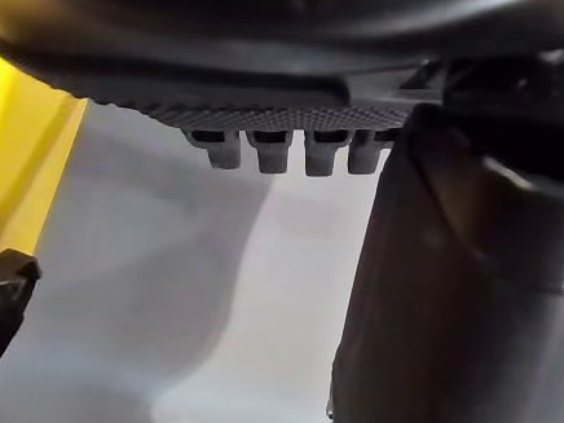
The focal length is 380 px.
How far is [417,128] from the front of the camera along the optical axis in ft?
0.196

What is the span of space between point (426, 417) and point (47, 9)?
0.254 ft

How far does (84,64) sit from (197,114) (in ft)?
0.079

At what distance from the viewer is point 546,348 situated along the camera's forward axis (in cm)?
4.9

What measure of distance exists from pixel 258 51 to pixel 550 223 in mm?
43

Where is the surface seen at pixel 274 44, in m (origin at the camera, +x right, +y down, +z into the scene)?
(-0.001, -0.023, 0.052)

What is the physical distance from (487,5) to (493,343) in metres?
0.042

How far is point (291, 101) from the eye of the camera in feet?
0.209

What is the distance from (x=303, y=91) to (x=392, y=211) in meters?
0.024

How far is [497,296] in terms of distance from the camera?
0.046 m

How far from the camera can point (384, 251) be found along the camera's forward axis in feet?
0.206

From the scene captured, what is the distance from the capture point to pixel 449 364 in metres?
0.052

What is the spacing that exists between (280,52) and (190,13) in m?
0.013

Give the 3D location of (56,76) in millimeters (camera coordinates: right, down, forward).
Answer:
(-35, -21, 61)

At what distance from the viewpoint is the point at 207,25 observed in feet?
0.169

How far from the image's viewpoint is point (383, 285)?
6.2 cm

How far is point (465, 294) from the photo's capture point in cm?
4.8

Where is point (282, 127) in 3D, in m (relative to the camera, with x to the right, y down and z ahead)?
(0.000, -0.019, 0.085)
